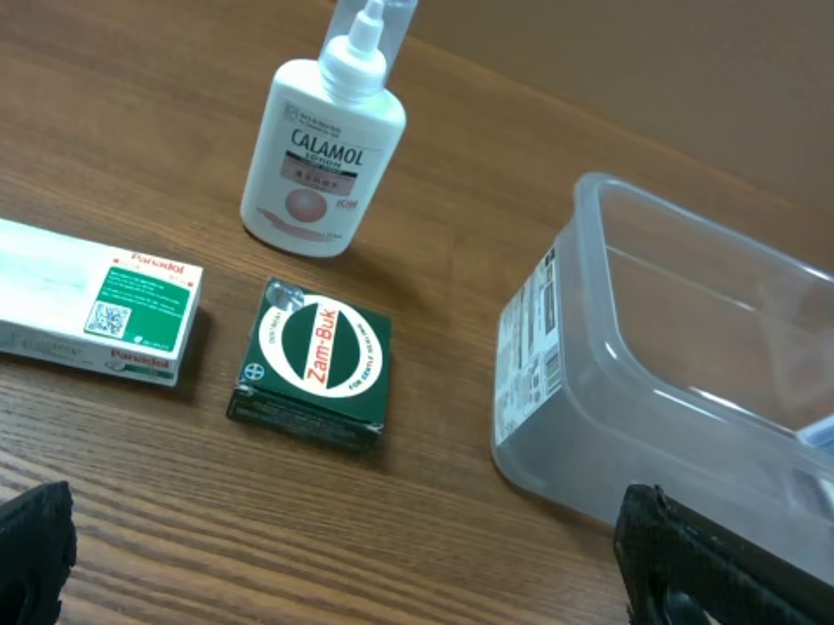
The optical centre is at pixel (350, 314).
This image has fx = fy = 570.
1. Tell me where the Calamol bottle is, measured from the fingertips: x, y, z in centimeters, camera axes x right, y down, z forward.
(-1.2, -10.8, 15.9)
